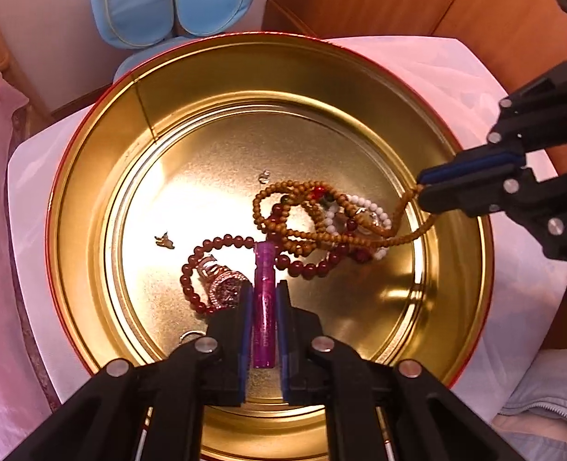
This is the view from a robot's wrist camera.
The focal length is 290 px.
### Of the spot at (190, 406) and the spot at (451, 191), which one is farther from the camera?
spot at (451, 191)

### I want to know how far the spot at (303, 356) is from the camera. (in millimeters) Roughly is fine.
78

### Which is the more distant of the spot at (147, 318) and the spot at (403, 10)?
spot at (403, 10)

